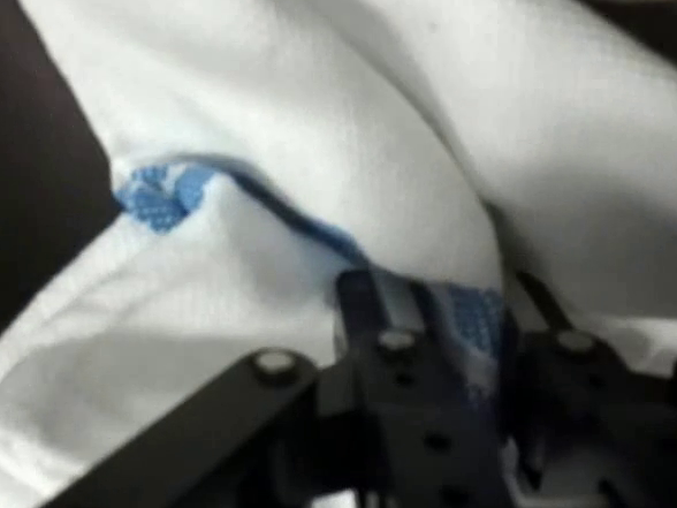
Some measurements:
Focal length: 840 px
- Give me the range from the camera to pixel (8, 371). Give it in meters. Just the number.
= 0.165
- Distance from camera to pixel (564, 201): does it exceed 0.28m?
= Nope.
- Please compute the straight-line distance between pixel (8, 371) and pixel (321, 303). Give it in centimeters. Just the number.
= 6.4
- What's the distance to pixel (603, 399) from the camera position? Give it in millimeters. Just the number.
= 117
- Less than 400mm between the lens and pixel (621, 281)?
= Yep.
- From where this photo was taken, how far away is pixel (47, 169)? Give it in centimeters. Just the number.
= 18.1
